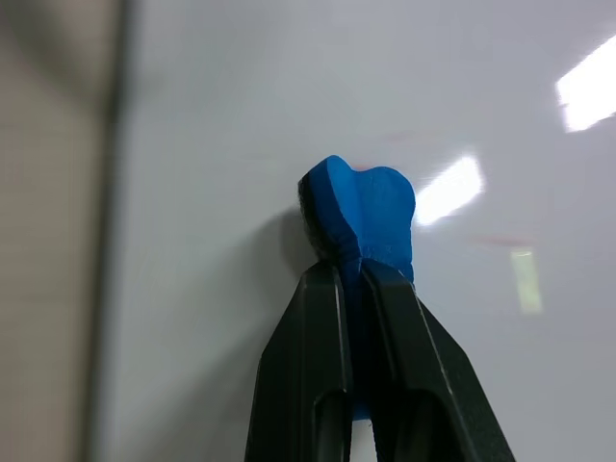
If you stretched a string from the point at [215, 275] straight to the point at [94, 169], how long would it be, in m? Estimated: 0.066 m.
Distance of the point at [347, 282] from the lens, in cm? It's about 8.9 cm away.
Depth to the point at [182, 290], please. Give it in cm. The camera is 12.4 cm from the point at [182, 290].
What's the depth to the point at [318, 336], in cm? That's 6.5 cm.
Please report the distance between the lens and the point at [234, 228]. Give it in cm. The point at [234, 228] sits about 13.0 cm away.
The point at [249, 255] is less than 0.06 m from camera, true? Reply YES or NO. NO
